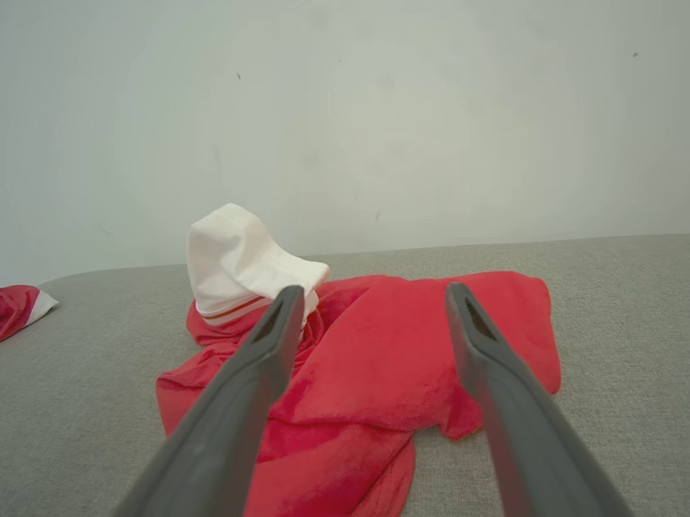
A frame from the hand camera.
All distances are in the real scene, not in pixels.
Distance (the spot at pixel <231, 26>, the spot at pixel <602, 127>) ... 574mm.
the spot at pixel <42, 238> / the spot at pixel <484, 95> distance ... 959mm.
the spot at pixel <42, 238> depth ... 848mm.
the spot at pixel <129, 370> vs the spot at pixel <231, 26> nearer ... The spot at pixel <129, 370>.
